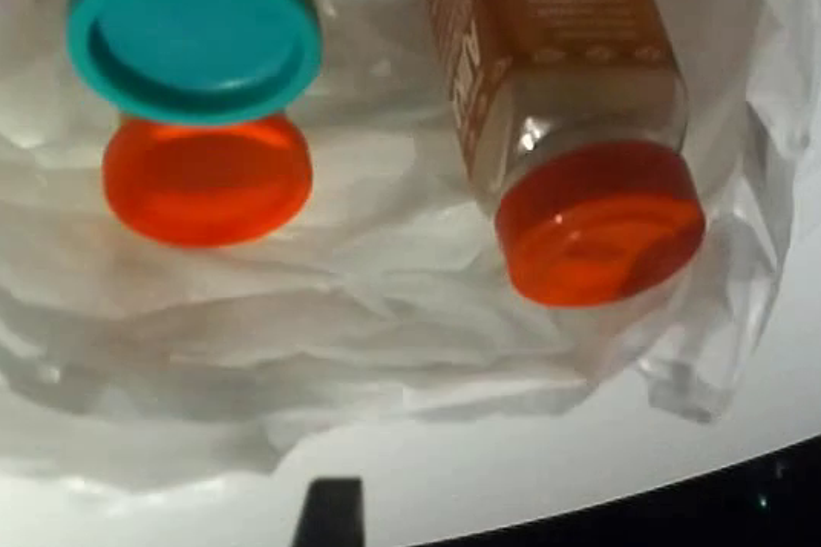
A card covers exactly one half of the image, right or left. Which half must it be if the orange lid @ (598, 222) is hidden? Right.
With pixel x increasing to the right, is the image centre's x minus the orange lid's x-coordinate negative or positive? Negative.
